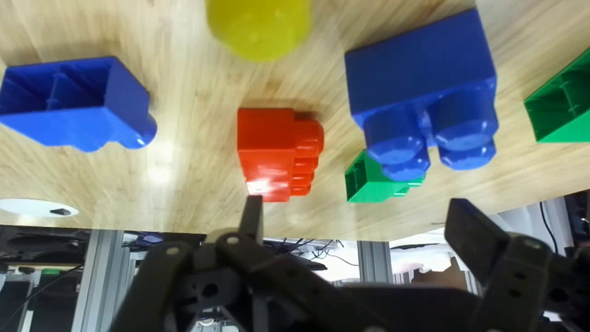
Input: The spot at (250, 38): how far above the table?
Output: ~5.7 centimetres
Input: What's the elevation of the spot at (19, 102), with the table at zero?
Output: ~2.0 centimetres
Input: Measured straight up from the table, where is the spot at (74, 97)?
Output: ~1.6 centimetres
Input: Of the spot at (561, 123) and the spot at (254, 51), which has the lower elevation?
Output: The spot at (561, 123)
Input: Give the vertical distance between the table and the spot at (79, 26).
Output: ~0.0 centimetres
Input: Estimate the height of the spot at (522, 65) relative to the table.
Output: ~0.0 centimetres
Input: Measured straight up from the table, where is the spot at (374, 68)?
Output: ~1.6 centimetres
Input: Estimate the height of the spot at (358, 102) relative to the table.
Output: ~3.2 centimetres
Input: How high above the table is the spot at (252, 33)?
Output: ~5.7 centimetres
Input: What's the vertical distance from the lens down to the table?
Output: ~11.9 centimetres
